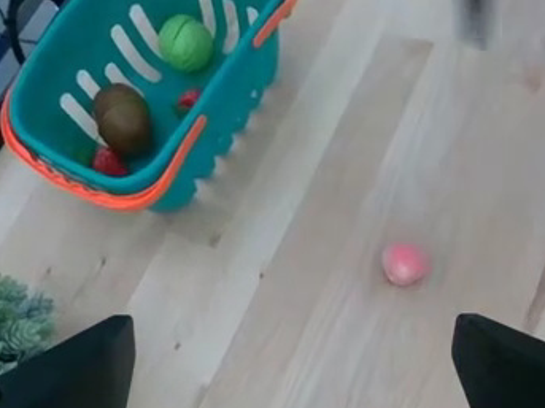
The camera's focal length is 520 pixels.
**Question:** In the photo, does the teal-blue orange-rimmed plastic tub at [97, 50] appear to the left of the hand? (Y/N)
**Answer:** Y

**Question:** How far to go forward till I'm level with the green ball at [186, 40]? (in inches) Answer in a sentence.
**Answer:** The approach-axis offset between the TCP and the green ball at [186, 40] is 15.6 in.

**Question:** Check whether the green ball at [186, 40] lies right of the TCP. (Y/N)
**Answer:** N

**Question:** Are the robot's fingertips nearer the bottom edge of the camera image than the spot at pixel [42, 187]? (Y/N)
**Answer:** Y.

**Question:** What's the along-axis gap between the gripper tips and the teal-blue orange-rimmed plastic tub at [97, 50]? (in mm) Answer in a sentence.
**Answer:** In the gripper's forward direction, the gap from the tips to the teal-blue orange-rimmed plastic tub at [97, 50] measures 381 mm.

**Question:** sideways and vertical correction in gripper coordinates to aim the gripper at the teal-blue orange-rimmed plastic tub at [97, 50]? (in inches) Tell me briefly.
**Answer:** Move 5.7 in to the left and 2.7 in up.

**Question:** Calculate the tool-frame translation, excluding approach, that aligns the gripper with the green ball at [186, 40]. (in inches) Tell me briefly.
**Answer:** Go 2.7 in to the left and 3.0 in up.

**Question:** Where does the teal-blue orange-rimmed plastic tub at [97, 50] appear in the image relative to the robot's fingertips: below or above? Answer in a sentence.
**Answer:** In the image, the teal-blue orange-rimmed plastic tub at [97, 50] is above the robot's fingertips.

